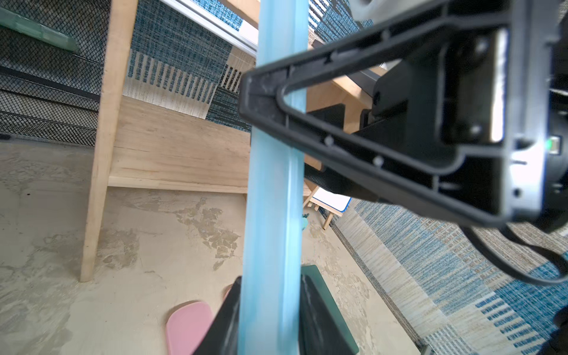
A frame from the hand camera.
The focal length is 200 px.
The estimated depth of pixel (157, 164) from the camera is 27.1 centimetres.
Comparing how far pixel (418, 251) and pixel (180, 62) are from the camera, the nearer is pixel (180, 62).
When pixel (362, 214) and pixel (134, 255) are compared by camera distance, the farther is pixel (362, 214).
Pixel (189, 319) appears at a camera distance of 34.6 centimetres.
